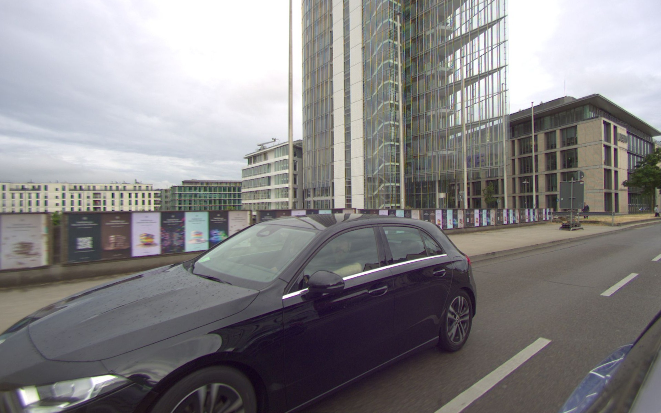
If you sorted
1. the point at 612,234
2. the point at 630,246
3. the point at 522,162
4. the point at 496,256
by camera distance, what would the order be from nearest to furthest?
the point at 496,256
the point at 630,246
the point at 612,234
the point at 522,162

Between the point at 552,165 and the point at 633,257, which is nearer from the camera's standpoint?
the point at 633,257

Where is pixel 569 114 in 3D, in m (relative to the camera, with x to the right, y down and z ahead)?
(43.00, -14.96, 60.43)

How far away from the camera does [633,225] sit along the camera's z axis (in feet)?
74.5

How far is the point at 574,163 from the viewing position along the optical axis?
62652 mm

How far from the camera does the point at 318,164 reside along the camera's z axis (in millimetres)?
79463

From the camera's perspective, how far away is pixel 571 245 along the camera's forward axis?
503 inches

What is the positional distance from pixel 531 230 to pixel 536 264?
11.0m

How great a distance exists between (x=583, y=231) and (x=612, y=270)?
1174 cm

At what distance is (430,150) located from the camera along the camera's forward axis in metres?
63.3

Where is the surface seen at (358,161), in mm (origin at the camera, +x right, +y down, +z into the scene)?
(6518, -7925, 68375)

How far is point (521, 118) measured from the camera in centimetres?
6921

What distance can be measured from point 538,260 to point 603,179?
5728cm

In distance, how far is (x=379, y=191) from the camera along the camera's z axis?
65.3 meters

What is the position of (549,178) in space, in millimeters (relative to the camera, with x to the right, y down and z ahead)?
(40486, -4221, 61906)

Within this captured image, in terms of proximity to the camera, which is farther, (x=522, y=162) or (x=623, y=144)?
(x=522, y=162)

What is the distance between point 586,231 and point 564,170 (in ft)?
166

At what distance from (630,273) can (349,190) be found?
6594cm

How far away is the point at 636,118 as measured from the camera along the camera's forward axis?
230ft

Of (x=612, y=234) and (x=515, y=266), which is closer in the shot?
(x=515, y=266)

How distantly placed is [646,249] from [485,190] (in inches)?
2396

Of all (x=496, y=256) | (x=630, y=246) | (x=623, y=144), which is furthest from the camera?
(x=623, y=144)

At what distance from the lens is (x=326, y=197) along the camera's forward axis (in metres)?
78.0
